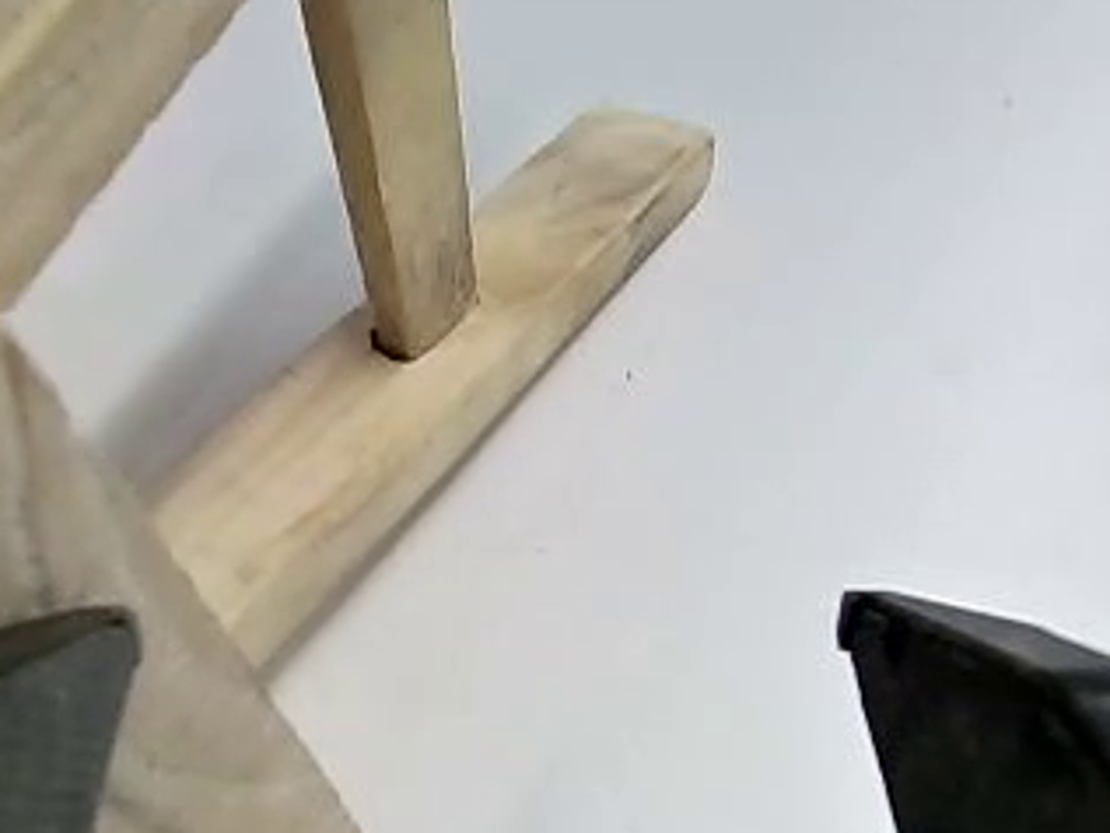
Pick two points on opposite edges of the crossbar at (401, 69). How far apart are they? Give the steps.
Real span: about 2.4 cm
Endpoints: (320, 77), (453, 64)
Span in the image = sqrt((453 - 320)^2 + (77 - 64)^2) = 134 px
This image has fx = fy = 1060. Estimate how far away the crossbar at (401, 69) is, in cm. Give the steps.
Distance = focal length * real span / span in the image = 1060 * 2.4 / 134 = 19.0 cm
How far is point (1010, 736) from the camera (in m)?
0.073
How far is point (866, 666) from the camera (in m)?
0.099
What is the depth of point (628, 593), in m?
0.217
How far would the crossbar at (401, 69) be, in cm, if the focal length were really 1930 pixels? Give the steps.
Distance = focal length * real span / span in the image = 1930 * 2.4 / 134 = 34.6 cm
